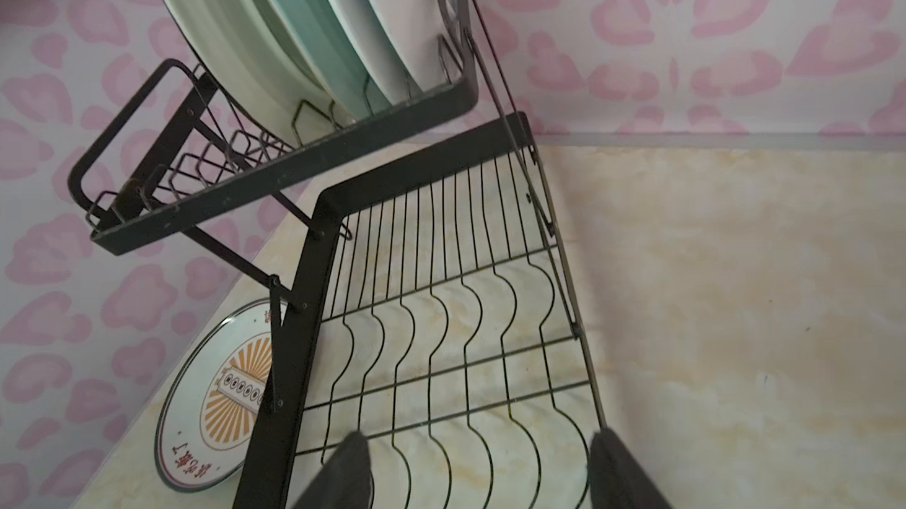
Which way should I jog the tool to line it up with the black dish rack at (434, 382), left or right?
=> left
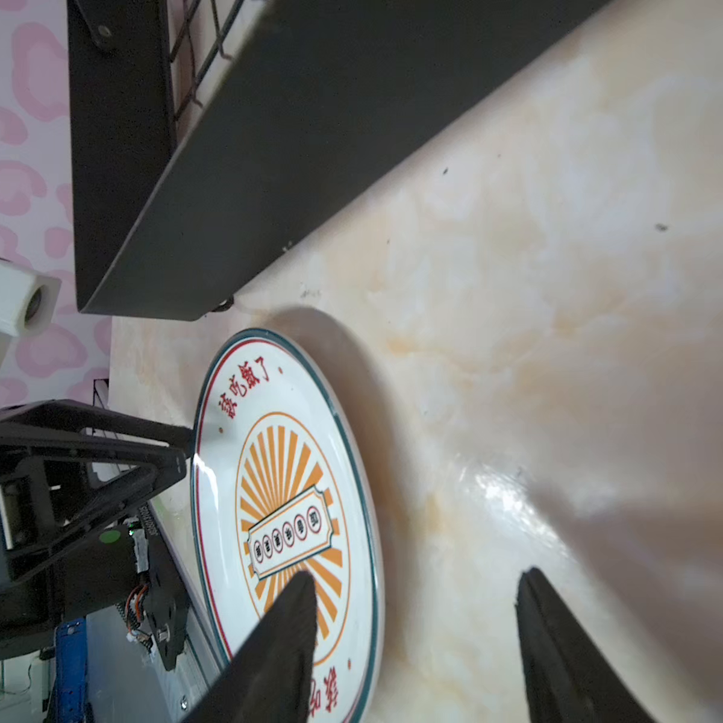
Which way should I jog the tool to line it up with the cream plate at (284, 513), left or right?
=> left
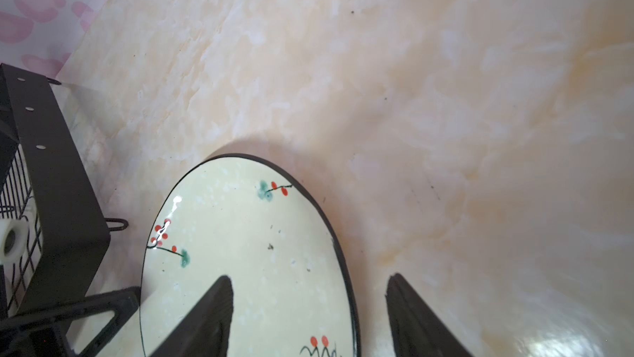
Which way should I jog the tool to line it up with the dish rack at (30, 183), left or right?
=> left
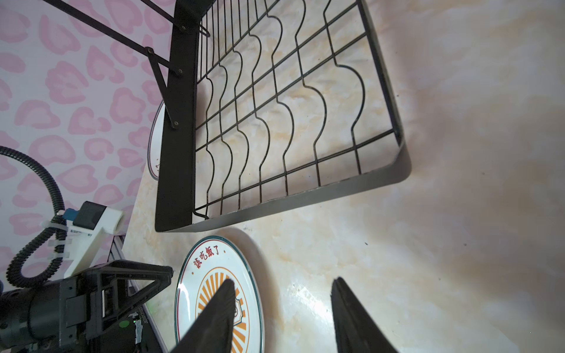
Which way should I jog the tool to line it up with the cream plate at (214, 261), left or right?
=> left
